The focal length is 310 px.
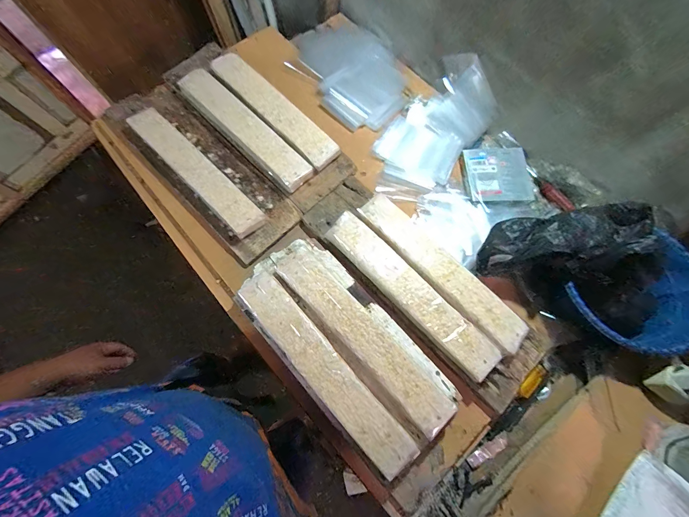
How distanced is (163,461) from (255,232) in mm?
417

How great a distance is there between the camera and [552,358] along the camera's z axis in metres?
0.570

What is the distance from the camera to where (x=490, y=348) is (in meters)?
0.516

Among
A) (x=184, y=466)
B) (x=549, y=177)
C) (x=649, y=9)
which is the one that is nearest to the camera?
(x=184, y=466)

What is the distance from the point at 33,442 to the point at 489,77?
0.861 m

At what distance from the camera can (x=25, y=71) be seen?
1.241 metres

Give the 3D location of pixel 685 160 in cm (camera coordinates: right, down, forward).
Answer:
(54.9, -15.7, 49.6)

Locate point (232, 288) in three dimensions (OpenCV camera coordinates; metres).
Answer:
(-0.220, 0.059, 0.604)

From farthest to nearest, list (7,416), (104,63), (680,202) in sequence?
(104,63) → (680,202) → (7,416)

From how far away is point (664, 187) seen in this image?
538mm

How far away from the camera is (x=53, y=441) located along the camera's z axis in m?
0.220

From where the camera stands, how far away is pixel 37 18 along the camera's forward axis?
991 millimetres

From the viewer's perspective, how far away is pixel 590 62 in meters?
0.531

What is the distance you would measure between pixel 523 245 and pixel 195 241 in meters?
0.624

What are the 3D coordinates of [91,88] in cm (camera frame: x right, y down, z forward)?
(-156.1, -104.9, 190.0)

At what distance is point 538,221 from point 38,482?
661 millimetres

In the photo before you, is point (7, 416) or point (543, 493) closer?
point (7, 416)

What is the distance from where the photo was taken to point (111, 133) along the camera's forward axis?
67.7 cm

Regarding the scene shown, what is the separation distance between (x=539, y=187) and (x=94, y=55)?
1596 mm

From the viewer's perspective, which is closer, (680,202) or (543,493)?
(543,493)

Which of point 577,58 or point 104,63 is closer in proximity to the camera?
point 577,58

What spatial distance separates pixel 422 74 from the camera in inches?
32.69

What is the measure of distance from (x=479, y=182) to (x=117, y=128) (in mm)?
802
